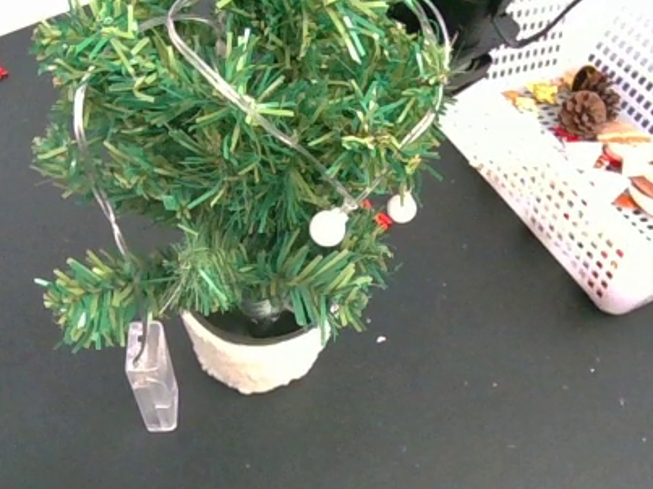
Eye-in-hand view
(1) Guess how far the white ball at [328, 227] is from the lens. (in centimeters) Return JSON.
Solution: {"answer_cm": 27.3}
(2) Guess how far the pine cone at [584, 114] is from the lens. (in centimeters) Return JSON.
Solution: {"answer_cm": 60.6}
(3) What distance is there between the pine cone at [584, 114] and the white ball at [328, 227]? (in centimeters) Return JSON.
Solution: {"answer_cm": 43.7}
(4) How wide is the pine cone at [584, 114] where the fingers would close on it? (in centimeters) Return JSON.
Solution: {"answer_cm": 4.2}
